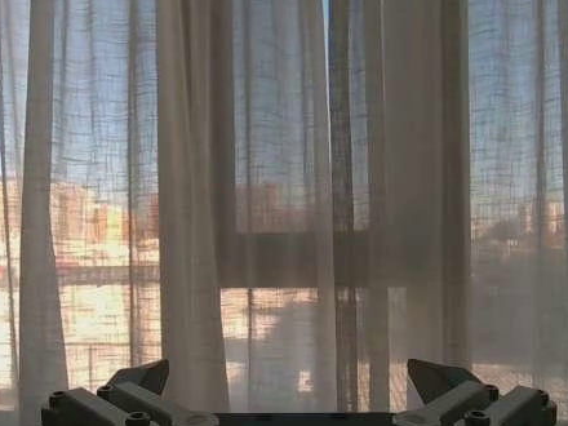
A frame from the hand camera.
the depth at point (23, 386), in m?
Approximately 1.127 m.
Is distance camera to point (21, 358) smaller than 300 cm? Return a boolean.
True
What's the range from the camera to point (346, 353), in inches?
Its depth is about 43.6 in.
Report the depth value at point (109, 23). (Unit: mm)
1221 mm or so.
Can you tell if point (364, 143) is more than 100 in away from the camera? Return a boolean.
False
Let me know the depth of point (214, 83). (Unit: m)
Roughly 1.220 m from the viewpoint.
